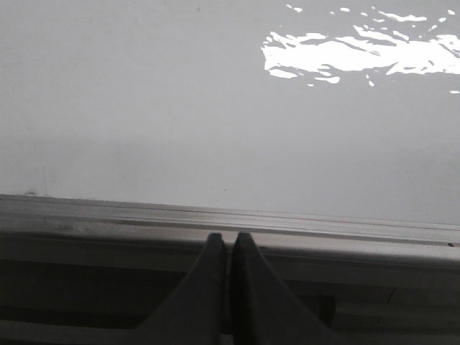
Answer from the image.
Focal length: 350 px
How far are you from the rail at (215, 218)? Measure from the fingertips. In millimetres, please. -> around 70 mm
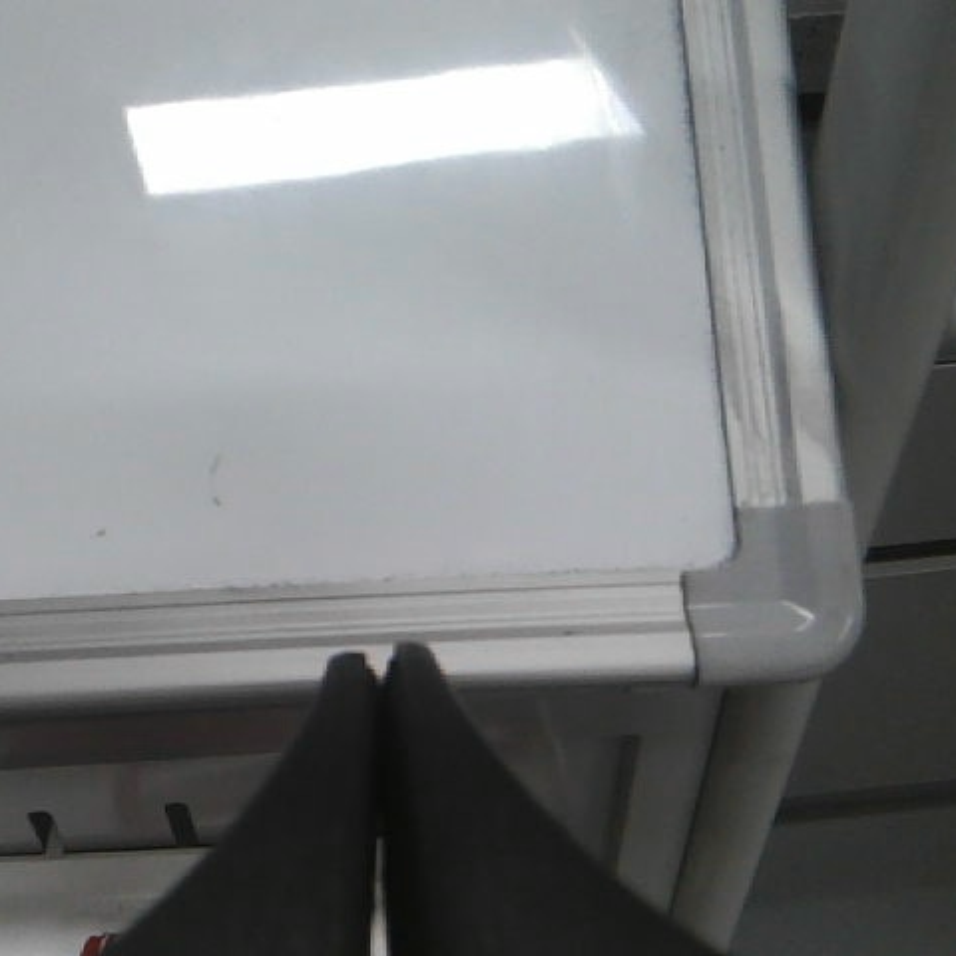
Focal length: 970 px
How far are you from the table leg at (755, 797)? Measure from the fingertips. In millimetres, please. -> around 173 mm
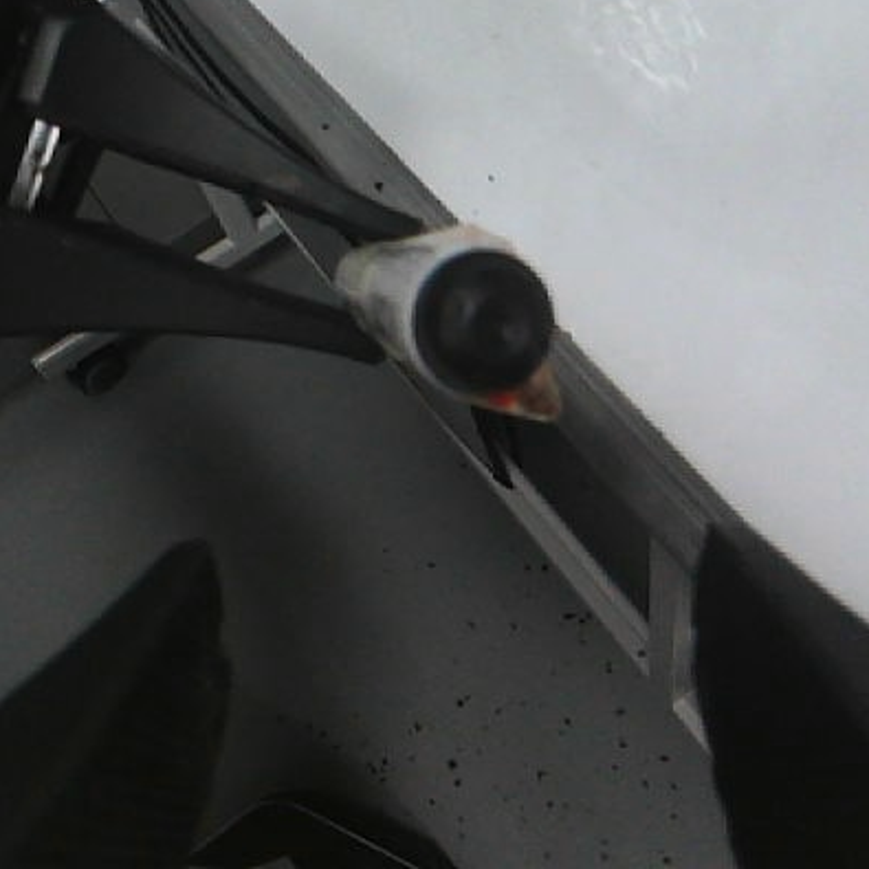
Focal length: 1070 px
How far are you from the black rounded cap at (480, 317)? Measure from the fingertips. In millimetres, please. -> around 33 mm
